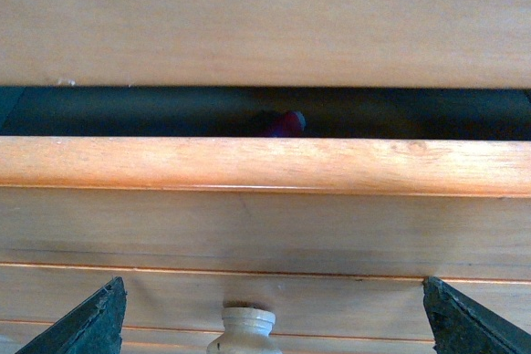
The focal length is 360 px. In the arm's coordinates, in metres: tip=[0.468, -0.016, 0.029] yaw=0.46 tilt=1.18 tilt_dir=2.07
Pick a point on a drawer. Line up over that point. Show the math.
Drawer: at (239, 164)
Going straight down, the gripper lands at: (268, 287)
Gap right in the image ≈ -0.004 m
Gap up in the image ≈ 0.004 m
Image right, in the arm's axes = (cos(yaw), sin(yaw)) = (cos(0.46), sin(0.46)) = (0.896, 0.444)
Image up, in the arm's axes = (-sin(yaw), cos(yaw)) = (-0.444, 0.896)
Move = gap right × image right + gap up × image up = -0.004 × (0.896, 0.444) + 0.004 × (-0.444, 0.896) = (-0.005, 0.002) m
New position = tip + move = (0.468, -0.016) + (-0.005, 0.002) = (0.463, -0.014) m
Length of the move = √((-0.005)² + 0.002²) = 0.005 m
Lined up already (within 0.02 m)? 0.005 < 0.02, so yes
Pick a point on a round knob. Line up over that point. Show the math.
Round knob: at (244, 342)
Going straight down, the gripper lands at: (268, 287)
Gap right in the image ≈ -0.008 m
Gap up in the image ≈ -0.008 m
Image right, in the arm's axes = (cos(yaw), sin(yaw)) = (cos(0.46), sin(0.46)) = (0.896, 0.444)
Image up, in the arm's axes = (-sin(yaw), cos(yaw)) = (-0.444, 0.896)
Move = gap right × image right + gap up × image up = -0.008 × (0.896, 0.444) + (-0.008) × (-0.444, 0.896) = (-0.004, -0.011) m
New position = tip + move = (0.468, -0.016) + (-0.004, -0.011) = (0.464, -0.027) m
Length of the move = √((-0.004)² + (-0.011)²) = 0.012 m
Lined up already (within 0.02 m)? 0.012 < 0.02, so yes
